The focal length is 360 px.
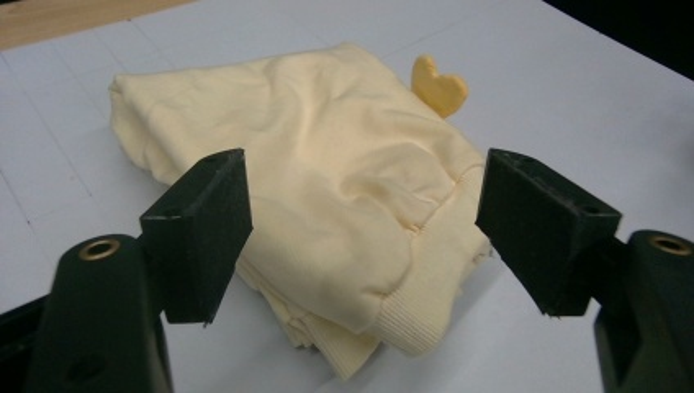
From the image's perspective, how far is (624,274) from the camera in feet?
0.225

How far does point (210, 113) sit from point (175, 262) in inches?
5.03

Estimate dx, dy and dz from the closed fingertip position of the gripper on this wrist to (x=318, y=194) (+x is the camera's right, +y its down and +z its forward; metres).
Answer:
(-0.018, 0.003, 0.059)

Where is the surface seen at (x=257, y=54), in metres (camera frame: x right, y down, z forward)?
(-0.072, -0.114, 0.285)

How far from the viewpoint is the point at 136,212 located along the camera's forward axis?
195mm

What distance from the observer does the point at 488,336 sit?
18.4 cm

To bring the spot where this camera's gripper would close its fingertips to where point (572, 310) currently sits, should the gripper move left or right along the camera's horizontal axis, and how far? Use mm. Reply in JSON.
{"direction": "right", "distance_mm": 46}

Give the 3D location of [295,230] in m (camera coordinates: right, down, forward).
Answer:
(-0.021, 0.014, 0.146)

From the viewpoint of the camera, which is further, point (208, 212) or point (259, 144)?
point (259, 144)

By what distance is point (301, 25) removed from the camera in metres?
0.317

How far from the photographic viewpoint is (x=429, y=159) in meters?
0.183

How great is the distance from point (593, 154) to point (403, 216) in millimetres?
210

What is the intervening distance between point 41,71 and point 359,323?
277 mm

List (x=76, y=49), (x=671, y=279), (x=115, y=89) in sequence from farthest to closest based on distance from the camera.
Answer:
(x=76, y=49)
(x=115, y=89)
(x=671, y=279)

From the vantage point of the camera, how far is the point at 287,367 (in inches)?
6.41

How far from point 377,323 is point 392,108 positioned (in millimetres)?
126

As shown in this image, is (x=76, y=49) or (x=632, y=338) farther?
(x=76, y=49)

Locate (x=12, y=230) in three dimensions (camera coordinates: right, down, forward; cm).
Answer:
(-17.1, 1.7, 18.0)

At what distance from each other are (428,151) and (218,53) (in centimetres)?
19.2

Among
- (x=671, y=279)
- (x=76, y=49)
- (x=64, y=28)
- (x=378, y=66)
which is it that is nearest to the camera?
(x=671, y=279)

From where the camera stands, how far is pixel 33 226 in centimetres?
18.2

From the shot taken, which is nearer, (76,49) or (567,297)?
(567,297)

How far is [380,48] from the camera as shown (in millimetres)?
314

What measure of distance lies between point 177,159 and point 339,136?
0.282ft

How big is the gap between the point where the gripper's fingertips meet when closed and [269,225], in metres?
0.055

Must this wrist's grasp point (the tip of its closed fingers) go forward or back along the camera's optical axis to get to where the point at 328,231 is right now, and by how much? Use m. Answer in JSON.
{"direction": "forward", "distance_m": 0.041}

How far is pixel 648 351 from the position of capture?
5.6 centimetres
